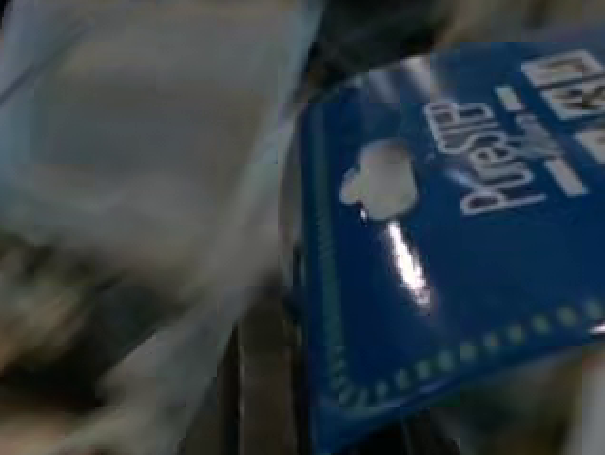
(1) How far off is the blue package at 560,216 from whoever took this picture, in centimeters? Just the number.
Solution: 7.5
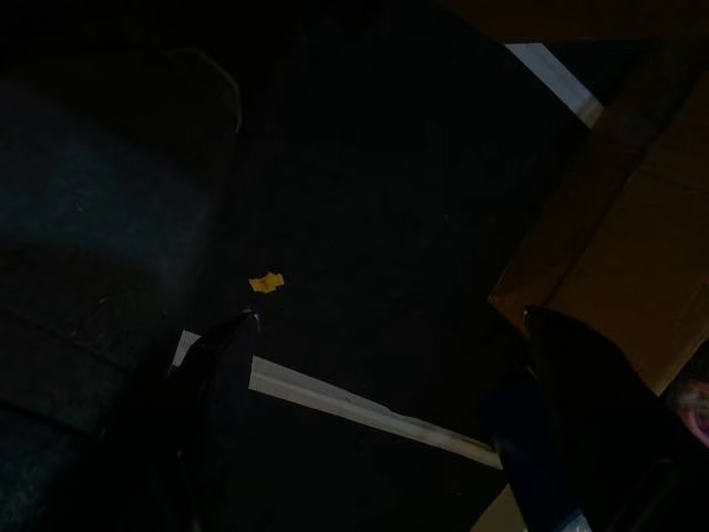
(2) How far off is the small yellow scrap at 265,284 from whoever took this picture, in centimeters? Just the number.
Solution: 50.2
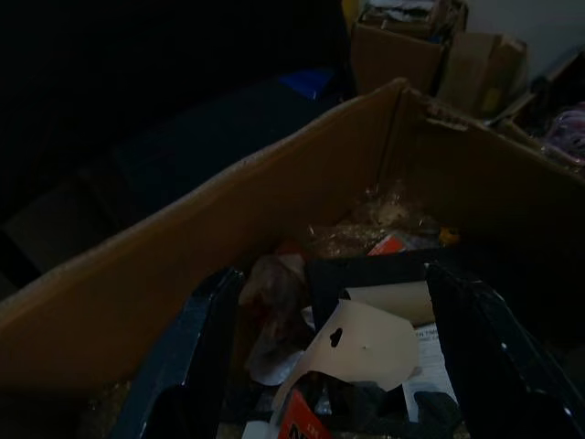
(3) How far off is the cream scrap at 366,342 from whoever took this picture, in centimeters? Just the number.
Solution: 27.5
